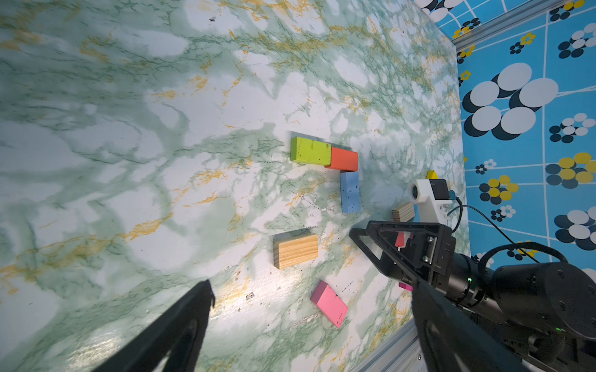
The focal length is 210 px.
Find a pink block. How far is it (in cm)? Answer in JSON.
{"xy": [330, 304], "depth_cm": 29.0}
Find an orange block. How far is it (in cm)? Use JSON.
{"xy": [344, 159], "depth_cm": 32.3}
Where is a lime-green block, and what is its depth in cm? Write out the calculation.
Position in the image: (309, 151)
Opposite edges: (309, 163), (312, 140)
Span in the image = √((312 − 309)² + (163 − 140)²) = 23 px
Physical span ≈ 3.1 cm
Depth = focal length × physical span ÷ span in the image = 210 × 3.1 ÷ 23 = 28.3 cm
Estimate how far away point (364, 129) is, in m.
0.381
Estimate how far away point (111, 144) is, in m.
0.175
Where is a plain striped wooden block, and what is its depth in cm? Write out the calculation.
Position in the image: (296, 250)
Opposite edges: (273, 256), (318, 245)
Span in the image = √((318 − 273)² + (256 − 245)²) = 46 px
Physical span ≈ 6.2 cm
Depth = focal length × physical span ÷ span in the image = 210 × 6.2 ÷ 46 = 28.3 cm
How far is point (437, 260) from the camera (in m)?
0.221
